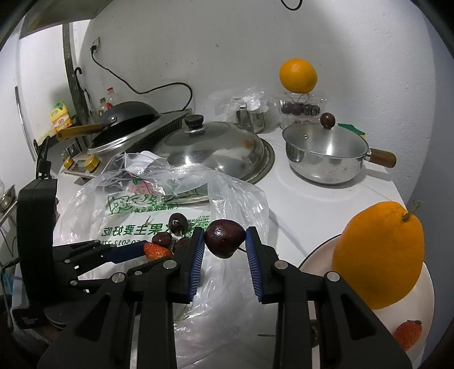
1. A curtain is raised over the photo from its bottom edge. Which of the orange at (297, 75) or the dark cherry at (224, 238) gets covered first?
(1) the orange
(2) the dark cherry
2
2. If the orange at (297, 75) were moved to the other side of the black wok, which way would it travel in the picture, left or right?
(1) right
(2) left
2
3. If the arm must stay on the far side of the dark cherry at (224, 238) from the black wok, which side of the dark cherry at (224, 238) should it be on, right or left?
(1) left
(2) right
2
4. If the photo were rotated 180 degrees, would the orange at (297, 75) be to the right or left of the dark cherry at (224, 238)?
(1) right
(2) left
2
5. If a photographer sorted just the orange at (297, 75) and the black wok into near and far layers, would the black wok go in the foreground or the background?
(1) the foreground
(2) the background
2
